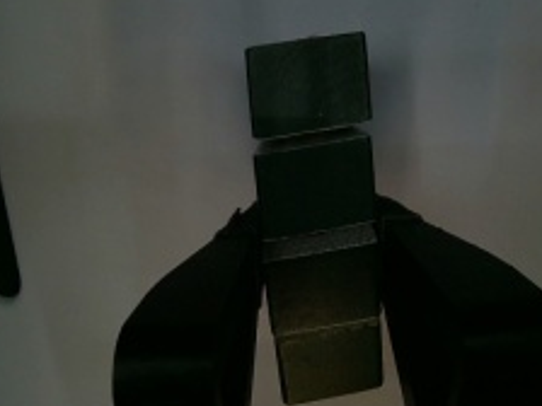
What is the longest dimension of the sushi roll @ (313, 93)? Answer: That's around 30mm.
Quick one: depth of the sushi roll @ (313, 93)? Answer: Looks like 96mm.
